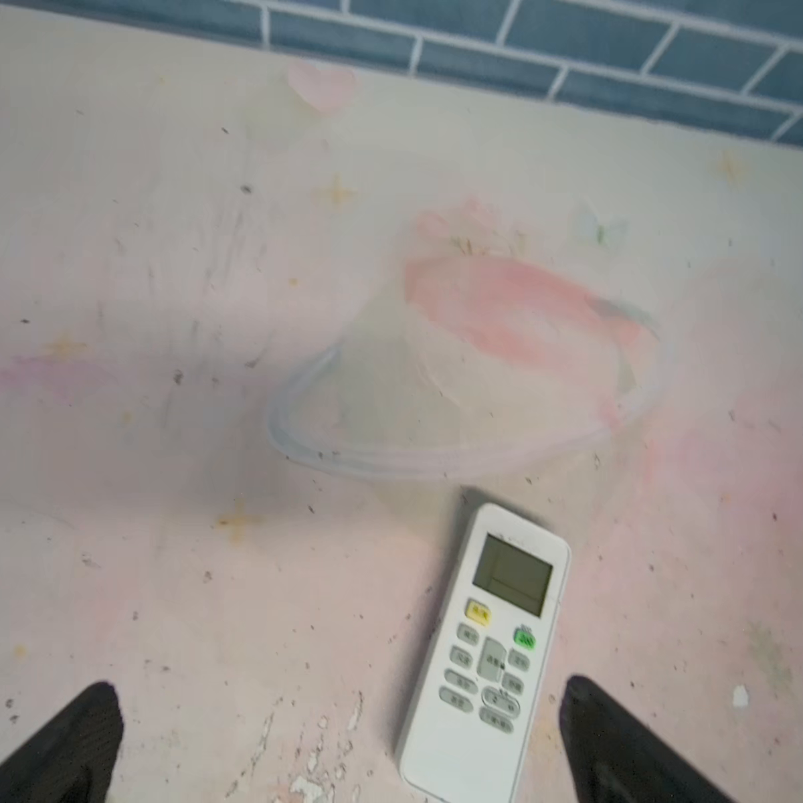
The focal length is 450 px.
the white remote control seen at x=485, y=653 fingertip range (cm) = 15.9
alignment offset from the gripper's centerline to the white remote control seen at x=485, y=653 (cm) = right: 7.7, down: 10.3
